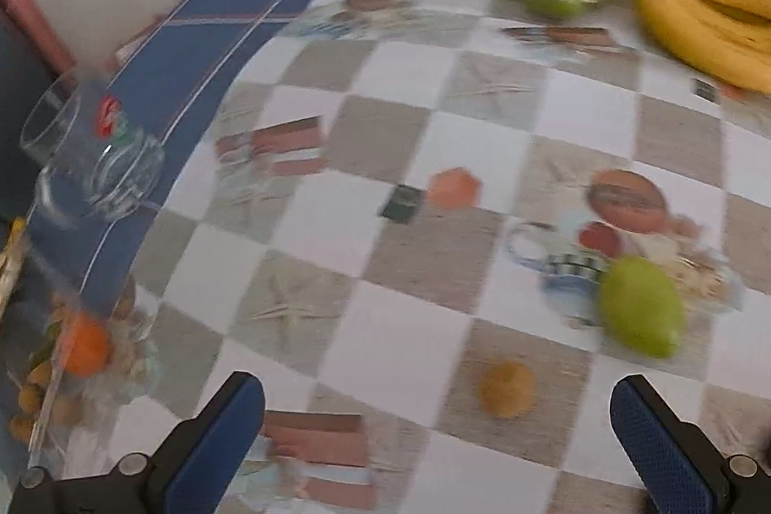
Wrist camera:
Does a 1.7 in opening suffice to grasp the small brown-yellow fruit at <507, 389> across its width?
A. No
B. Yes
B.
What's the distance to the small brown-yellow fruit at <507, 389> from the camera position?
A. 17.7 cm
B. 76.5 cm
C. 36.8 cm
A.
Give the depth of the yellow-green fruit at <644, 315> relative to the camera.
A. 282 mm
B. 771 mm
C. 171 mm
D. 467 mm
C.
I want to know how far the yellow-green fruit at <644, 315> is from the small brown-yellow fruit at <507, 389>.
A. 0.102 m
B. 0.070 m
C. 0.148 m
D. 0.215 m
B.
